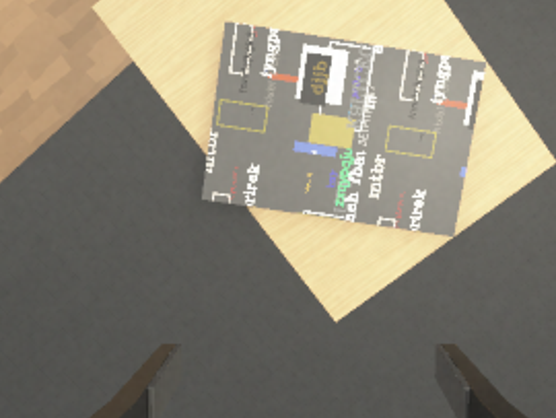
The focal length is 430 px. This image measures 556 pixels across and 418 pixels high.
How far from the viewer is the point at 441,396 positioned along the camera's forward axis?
455mm

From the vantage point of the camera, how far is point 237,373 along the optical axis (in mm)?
464

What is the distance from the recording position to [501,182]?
1.347 ft

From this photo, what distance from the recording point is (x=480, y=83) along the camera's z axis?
14.88 inches

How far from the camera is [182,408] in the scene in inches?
18.67

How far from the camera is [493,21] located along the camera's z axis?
1.263 ft

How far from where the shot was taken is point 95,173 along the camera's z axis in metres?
0.44

